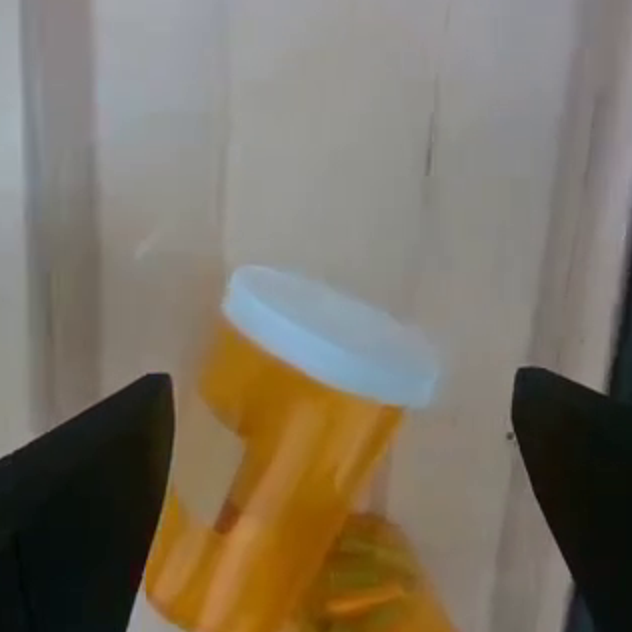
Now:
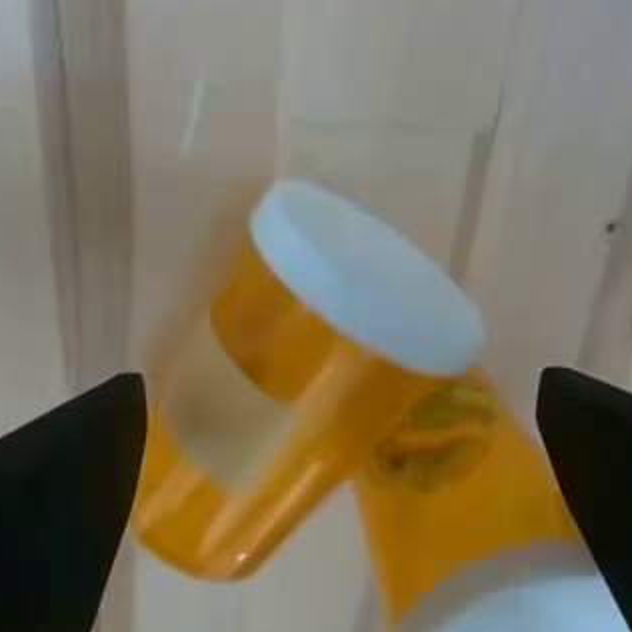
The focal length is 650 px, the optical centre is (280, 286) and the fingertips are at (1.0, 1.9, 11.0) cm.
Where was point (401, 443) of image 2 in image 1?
[327, 609]
